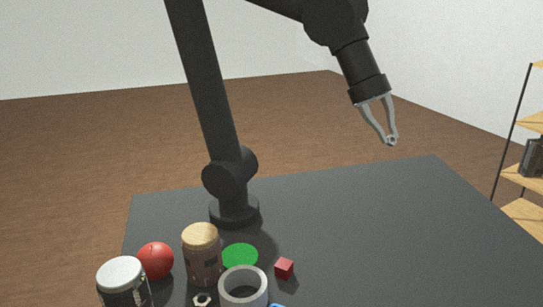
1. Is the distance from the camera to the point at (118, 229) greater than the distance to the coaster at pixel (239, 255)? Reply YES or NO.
YES
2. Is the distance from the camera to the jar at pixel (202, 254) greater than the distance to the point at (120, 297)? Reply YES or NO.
YES
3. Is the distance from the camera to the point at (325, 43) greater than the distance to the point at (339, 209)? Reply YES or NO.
NO
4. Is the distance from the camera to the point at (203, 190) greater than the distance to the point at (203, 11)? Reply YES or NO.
YES
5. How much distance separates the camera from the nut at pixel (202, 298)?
Approximately 78.3 centimetres
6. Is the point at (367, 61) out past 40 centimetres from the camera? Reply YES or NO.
YES
